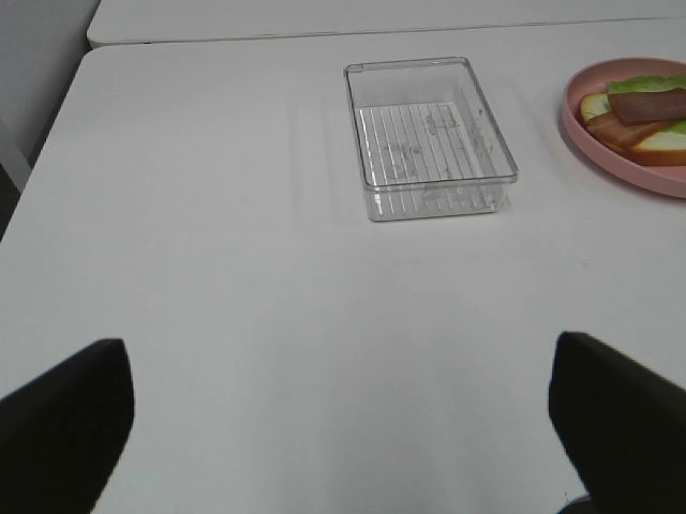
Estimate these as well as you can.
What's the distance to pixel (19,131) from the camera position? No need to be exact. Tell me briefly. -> Close to 0.56 metres.
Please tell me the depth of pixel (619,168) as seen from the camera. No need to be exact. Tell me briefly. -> Close to 0.49 metres.
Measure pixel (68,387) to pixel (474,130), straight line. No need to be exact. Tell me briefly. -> I'd say 0.50 metres.
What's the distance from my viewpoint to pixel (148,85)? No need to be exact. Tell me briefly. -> I'd estimate 0.63 metres.
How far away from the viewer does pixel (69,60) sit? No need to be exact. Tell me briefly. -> Estimated at 0.67 metres.
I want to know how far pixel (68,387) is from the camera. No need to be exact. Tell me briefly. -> The camera is 0.09 metres from pixel (68,387).
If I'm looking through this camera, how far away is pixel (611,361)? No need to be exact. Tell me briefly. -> It's 0.10 metres away.
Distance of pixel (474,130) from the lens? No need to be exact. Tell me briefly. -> 0.54 metres.
